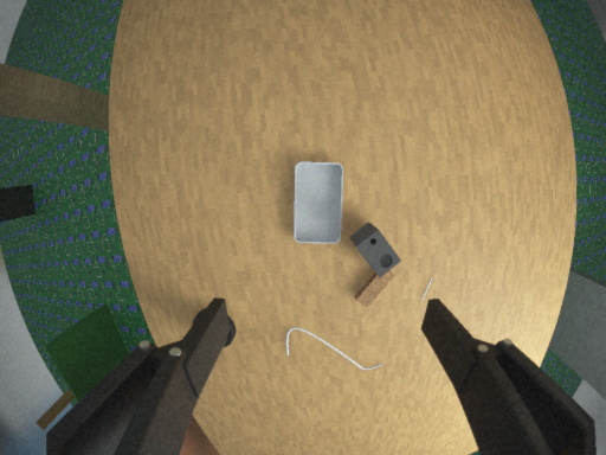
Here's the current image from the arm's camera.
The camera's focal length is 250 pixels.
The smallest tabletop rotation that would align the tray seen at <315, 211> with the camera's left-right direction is 89°.
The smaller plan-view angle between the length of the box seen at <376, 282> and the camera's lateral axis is 54°.
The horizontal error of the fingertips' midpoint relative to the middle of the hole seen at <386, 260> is 4 inches.
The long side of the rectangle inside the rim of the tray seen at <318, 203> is 5 inches.
